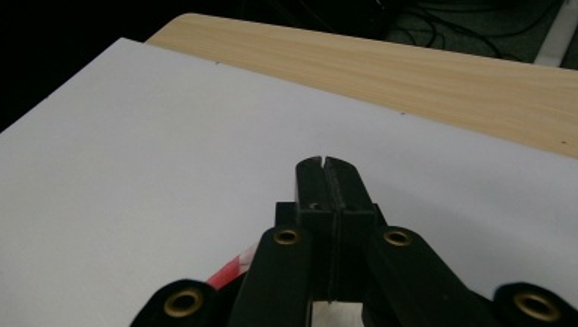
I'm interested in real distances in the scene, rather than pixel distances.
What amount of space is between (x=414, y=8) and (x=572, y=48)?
0.60m

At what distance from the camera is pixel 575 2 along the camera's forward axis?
111.2cm

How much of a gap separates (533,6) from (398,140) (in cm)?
140.9

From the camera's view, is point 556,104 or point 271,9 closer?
point 556,104

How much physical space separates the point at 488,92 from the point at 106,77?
0.40 meters

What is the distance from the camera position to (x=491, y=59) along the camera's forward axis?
0.26 meters

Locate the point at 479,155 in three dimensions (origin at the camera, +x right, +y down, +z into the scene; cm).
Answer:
(11.1, -0.4, 19.0)

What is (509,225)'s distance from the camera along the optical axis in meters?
0.16

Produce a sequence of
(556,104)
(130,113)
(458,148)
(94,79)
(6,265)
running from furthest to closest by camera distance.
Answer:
(94,79) > (130,113) > (6,265) > (556,104) > (458,148)

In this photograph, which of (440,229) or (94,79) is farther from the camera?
(94,79)

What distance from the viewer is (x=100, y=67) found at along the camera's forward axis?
413mm

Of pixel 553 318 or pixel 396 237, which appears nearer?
pixel 553 318

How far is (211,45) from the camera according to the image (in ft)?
1.34

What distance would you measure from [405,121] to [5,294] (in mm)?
306

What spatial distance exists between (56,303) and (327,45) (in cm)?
31.3

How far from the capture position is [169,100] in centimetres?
32.1

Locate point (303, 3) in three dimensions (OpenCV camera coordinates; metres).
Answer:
(0.055, -0.617, 1.253)

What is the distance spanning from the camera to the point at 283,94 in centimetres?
27.5

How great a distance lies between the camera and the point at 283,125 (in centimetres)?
25.3

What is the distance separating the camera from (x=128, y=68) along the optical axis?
38.7cm

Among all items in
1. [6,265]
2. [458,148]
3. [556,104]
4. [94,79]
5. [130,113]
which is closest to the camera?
[458,148]

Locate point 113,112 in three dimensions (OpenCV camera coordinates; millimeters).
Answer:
(-183, -53, 339)

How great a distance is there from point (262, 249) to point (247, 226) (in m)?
0.14
